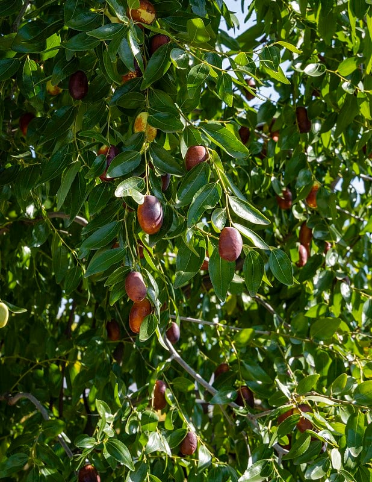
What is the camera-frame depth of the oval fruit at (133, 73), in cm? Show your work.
Edge pixels: (122, 80), (141, 72)
Real span across the view ≈ 1.9 cm
Span in pixels = √((141 − 122)² + (80 − 72)²) = 21 px
Focal length ≈ 1600 px
Distance from the camera = focal length × real span / span in pixels = 1600 × 1.9 / 21 = 144.8 cm
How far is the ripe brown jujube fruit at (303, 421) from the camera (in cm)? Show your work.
Edge pixels: (302, 403), (304, 431)
Real span across the view ≈ 2.8 cm
Span in pixels = √((304 − 302)² + (431 − 403)²) = 28 px
Distance from the camera = focal length × real span / span in pixels = 1600 × 2.8 / 28 = 160.0 cm
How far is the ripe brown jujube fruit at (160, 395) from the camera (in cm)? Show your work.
Edge pixels: (159, 380), (159, 410)
Real span across the view ≈ 3.2 cm
Span in pixels = 410 − 380 = 30 px
Distance from the camera = focal length × real span / span in pixels = 1600 × 3.2 / 30 = 170.7 cm
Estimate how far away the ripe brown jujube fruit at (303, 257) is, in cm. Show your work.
Edge pixels: (302, 244), (301, 267)
Real span across the view ≈ 2.6 cm
Span in pixels = √((302 − 301)² + (267 − 244)²) = 23 px
Distance from the camera = focal length × real span / span in pixels = 1600 × 2.6 / 23 = 180.9 cm
